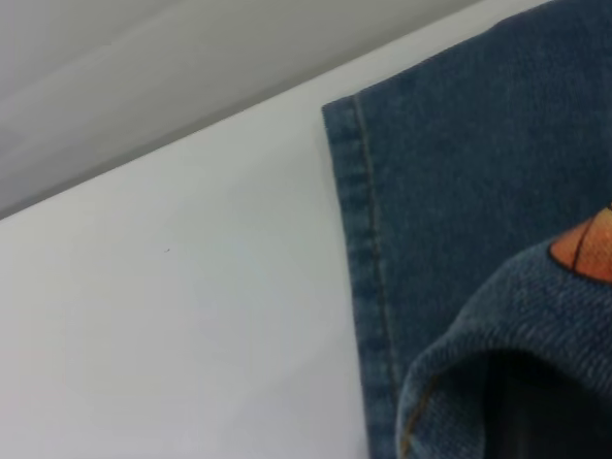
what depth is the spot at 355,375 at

10.7 in.

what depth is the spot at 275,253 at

11.7 in.

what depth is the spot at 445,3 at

11.8 in.

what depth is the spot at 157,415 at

11.7 in.

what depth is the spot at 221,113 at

13.0 in.

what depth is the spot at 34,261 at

13.4 in.

